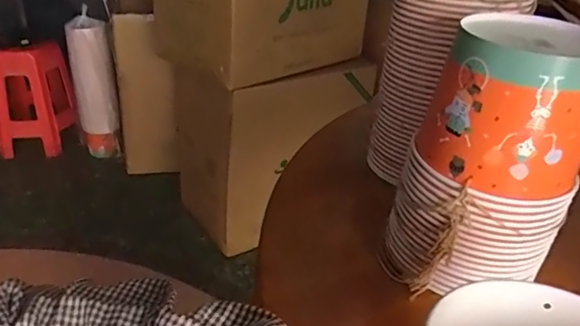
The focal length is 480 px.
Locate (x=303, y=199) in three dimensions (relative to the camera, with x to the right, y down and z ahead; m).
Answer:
(0.018, 0.053, 0.693)

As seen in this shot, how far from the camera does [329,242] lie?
0.656 metres

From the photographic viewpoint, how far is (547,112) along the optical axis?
43.0 cm

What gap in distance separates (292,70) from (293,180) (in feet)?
2.657

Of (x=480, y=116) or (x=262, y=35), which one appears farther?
(x=262, y=35)

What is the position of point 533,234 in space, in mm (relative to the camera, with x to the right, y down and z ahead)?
(236, 70, 497)

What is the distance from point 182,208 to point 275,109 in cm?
71.7

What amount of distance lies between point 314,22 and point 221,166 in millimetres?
666

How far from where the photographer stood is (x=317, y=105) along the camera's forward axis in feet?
5.308

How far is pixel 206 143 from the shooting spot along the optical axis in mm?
1818

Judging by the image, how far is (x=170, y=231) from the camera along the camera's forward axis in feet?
6.734

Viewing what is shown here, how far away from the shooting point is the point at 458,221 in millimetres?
488

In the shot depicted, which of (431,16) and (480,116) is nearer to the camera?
(480,116)

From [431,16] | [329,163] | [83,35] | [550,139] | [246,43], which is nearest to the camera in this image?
[550,139]

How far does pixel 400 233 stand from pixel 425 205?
6.2 cm

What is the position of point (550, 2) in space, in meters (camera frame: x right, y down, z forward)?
(0.722, -0.448, 1.422)

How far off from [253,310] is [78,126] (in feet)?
6.647

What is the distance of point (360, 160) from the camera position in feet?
2.631

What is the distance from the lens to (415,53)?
64.0cm

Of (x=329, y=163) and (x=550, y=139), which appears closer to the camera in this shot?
(x=550, y=139)

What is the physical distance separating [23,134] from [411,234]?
77.60 inches

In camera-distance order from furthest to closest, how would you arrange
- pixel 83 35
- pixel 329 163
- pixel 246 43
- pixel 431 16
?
pixel 83 35
pixel 246 43
pixel 329 163
pixel 431 16

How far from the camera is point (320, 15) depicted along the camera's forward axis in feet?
4.732
